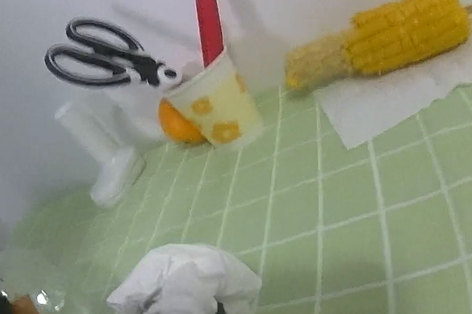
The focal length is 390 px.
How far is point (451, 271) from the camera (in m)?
0.141
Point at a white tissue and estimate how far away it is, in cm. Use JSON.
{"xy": [362, 107], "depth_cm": 26.2}
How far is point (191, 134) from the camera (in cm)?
37.6
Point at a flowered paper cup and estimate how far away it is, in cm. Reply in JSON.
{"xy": [217, 101], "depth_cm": 30.6}
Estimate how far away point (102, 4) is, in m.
0.350
